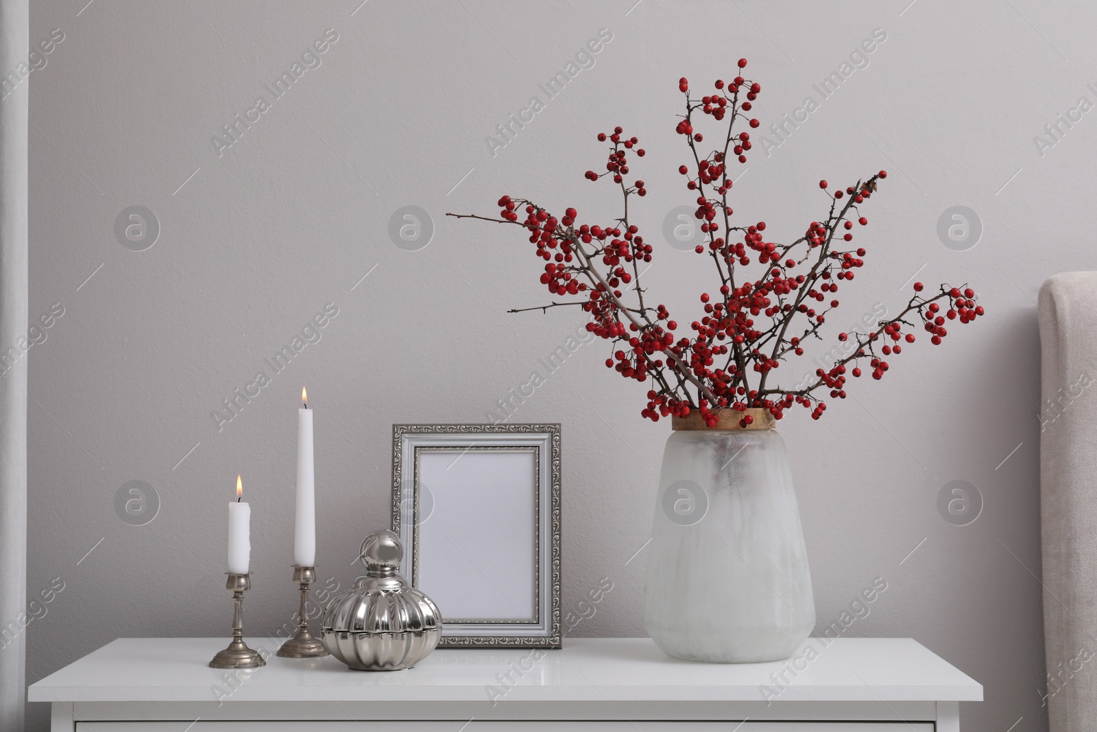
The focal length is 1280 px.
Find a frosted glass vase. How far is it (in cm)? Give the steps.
Pixel: (727, 545)
Edge pixels: (723, 414), (732, 662)
Size in pixels = √((732 − 723)² + (662 − 414)²) = 248 px
True size ≈ 26.7 cm
Distance = focal length × true size / size in pixels = 1280 × 26.7 / 248 = 137.8 cm
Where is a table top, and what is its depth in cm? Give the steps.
Pixel: (521, 671)
Edge pixels: (34, 684), (969, 677)
Size in pixels = √((969 − 34)² + (684 − 677)²) = 935 px
True size ≈ 98.1 cm
Distance = focal length × true size / size in pixels = 1280 × 98.1 / 935 = 134.3 cm
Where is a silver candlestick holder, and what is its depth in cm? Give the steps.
Pixel: (237, 644)
Edge pixels: (237, 667), (238, 574)
Size in pixels = √((238 − 237)² + (667 − 574)²) = 93 px
True size ≈ 10.1 cm
Distance = focal length × true size / size in pixels = 1280 × 10.1 / 93 = 139.0 cm
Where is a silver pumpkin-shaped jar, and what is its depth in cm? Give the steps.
Pixel: (381, 614)
Edge pixels: (378, 669), (385, 530)
Size in pixels = √((385 − 378)² + (669 − 530)²) = 139 px
True size ≈ 14.8 cm
Distance = focal length × true size / size in pixels = 1280 × 14.8 / 139 = 136.3 cm
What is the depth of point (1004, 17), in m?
1.626
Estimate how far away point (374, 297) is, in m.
1.613
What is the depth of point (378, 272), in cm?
161.4
